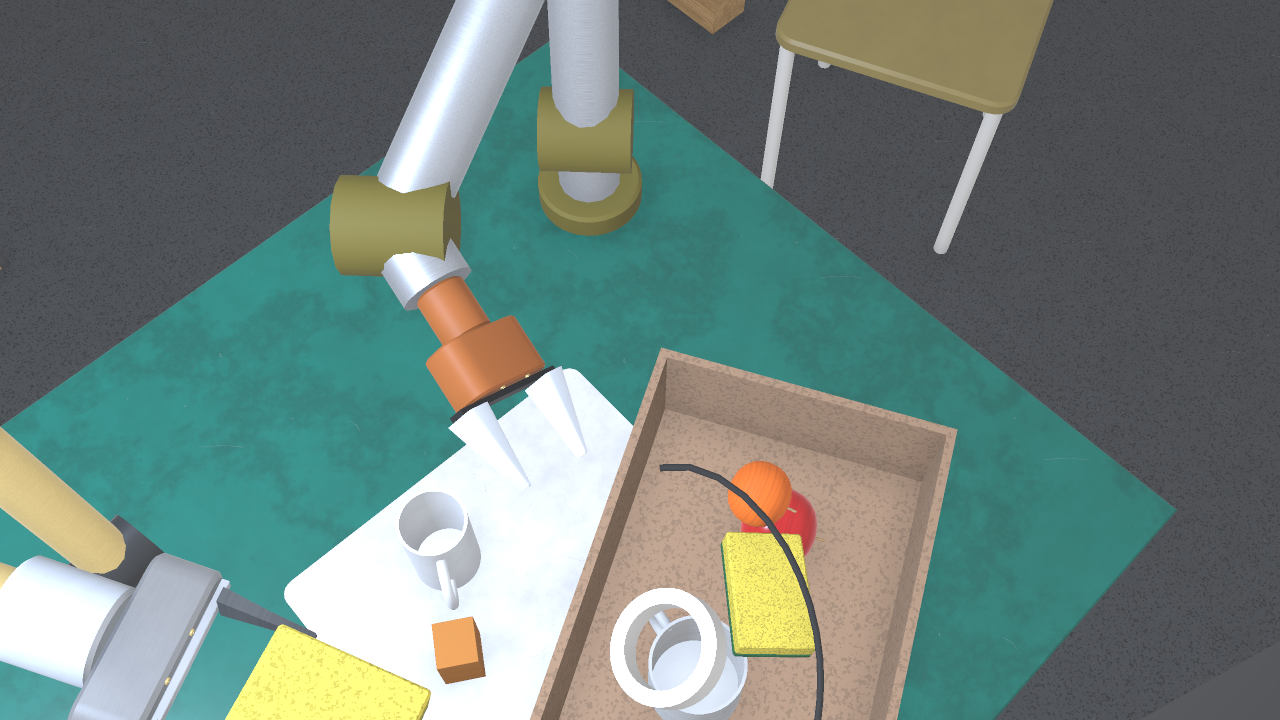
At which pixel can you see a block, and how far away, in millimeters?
(458, 650), 1103 millimeters

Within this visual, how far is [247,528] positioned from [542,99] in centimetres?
55.0

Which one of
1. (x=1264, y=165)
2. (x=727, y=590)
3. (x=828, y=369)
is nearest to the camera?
(x=727, y=590)

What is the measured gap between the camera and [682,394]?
124.2cm

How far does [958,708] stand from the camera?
3.725 ft

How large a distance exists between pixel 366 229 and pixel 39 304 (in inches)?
63.62

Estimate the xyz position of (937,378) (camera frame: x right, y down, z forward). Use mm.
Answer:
(329, 20, 1306)

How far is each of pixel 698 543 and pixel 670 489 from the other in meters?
0.066

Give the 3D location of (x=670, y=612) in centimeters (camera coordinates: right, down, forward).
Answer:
(3.0, 25.1, 117.7)

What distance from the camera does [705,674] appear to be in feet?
3.346

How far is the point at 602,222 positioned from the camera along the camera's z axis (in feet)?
4.500

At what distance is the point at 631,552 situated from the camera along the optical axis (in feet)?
3.959

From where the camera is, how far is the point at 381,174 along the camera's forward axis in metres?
1.074

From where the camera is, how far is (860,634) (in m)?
1.166

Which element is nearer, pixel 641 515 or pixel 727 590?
pixel 727 590

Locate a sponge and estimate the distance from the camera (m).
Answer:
(765, 596), 1.075 m

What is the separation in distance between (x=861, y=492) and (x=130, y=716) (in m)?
0.746

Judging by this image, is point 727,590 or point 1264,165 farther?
point 1264,165

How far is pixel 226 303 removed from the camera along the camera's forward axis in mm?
1353
